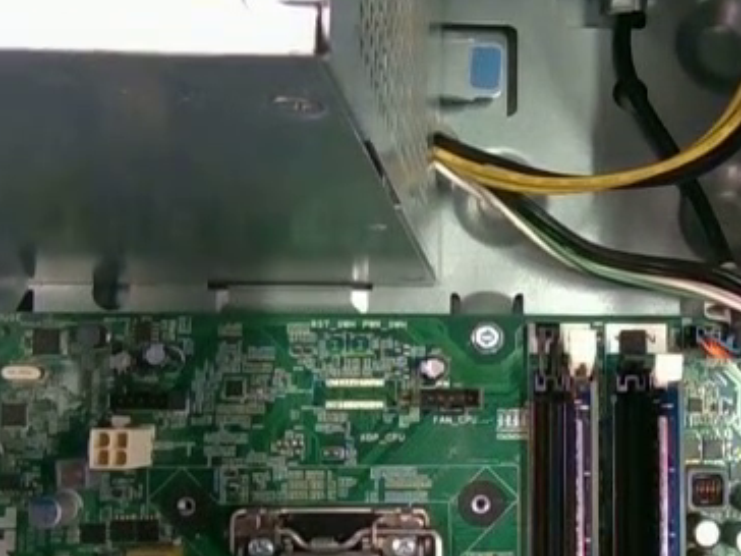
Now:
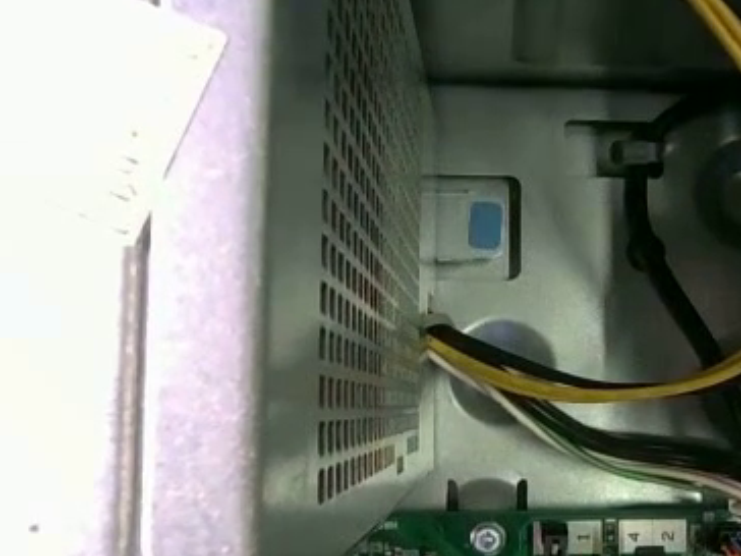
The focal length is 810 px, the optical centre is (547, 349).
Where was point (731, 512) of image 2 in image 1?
[707, 316]
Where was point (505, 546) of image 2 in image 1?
[503, 345]
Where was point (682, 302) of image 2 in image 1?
[663, 137]
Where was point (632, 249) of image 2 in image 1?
[617, 91]
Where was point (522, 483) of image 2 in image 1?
[518, 296]
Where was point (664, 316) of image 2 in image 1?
[647, 151]
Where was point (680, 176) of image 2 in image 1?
[662, 29]
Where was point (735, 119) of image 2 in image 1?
out of view
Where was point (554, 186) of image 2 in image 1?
[548, 35]
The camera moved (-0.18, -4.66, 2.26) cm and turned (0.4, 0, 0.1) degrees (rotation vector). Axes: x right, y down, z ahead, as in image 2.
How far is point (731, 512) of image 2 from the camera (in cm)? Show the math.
In image 1: (707, 316)
Lens distortion: small
Corrected for the turn = (707, 316) rotated by (-0.4, 0, -0.1) degrees = (707, 321)
Shift in y = 321 - 512 = -191 px
Pixels from centre = 321 - 349 = -28 px
Depth = (focal length * move down - pixels from centre * move ahead) / shift = (810 * (-4.66) - (-28) * 2.26) / (-191) = (-3774.6 - (-63.28)) / (-191) = -3711.32 / (-191) = 19.4 cm
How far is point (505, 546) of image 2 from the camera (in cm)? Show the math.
In image 1: (503, 345)
Lens distortion: small
Corrected for the turn = (503, 345) rotated by (-0.4, 0, -0.1) degrees = (503, 351)
Shift in y = 351 - 546 = -195 px
Pixels from centre = 351 - 349 = 2 px
Depth = (focal length * move down - pixels from centre * move ahead) / shift = (810 * (-4.66) - 2 * 2.26) / (-195) = (-3774.6 - 4.52) / (-195) = -3779.12 / (-195) = 19.4 cm
